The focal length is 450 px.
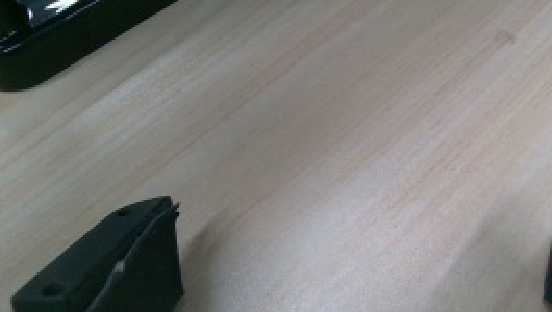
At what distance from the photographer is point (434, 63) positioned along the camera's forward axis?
0.132 metres

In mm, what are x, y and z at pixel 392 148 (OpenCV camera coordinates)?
(31, -2, 118)

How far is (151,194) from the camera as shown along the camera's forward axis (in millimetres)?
116

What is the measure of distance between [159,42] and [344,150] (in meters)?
0.067

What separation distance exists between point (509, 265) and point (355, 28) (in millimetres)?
83

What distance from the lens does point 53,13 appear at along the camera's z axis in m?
0.135

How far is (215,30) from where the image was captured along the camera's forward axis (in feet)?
0.476

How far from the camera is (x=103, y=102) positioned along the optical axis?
0.435ft

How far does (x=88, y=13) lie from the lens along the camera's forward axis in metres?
0.137

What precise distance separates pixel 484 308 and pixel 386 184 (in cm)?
3.7

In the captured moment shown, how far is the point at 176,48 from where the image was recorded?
0.142 m

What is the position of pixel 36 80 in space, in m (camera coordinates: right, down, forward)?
(-0.067, -0.021, 0.136)

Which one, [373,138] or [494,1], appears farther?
[494,1]

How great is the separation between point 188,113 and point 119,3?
0.042m

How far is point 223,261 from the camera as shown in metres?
0.105

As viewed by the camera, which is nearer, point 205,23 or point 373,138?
point 373,138

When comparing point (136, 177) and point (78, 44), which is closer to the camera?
point (136, 177)

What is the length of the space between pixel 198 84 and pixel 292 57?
1.12 inches

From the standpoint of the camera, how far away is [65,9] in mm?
136

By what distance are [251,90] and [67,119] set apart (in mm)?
50

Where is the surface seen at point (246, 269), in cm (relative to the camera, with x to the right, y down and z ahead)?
(-0.6, 2.6, 10.3)
